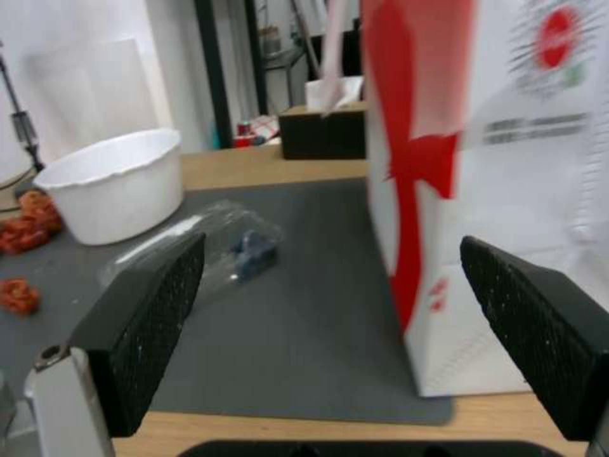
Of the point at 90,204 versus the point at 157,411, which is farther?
the point at 90,204

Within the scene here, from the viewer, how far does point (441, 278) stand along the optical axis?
7.77 inches

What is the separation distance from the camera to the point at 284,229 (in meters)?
0.47

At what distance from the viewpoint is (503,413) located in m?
0.22

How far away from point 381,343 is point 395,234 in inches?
3.09

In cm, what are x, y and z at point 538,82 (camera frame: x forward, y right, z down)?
(15.7, 12.2, -5.8)

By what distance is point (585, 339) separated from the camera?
6.8cm

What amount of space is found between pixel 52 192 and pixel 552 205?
0.59 meters

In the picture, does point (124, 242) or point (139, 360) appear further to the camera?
point (124, 242)

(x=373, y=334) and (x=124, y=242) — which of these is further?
(x=124, y=242)

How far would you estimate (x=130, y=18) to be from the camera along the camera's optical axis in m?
0.73

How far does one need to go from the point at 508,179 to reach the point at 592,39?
0.06m

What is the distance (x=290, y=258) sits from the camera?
0.41 metres

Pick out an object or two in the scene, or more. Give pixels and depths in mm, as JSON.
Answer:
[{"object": "container", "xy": [216, 251], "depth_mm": 438}]

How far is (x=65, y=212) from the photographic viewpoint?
0.48 meters

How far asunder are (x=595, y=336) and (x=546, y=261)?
15.5 cm

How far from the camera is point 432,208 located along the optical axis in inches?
7.56

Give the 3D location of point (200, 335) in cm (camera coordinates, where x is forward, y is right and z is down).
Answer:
(32.3, -10.9, 8.3)
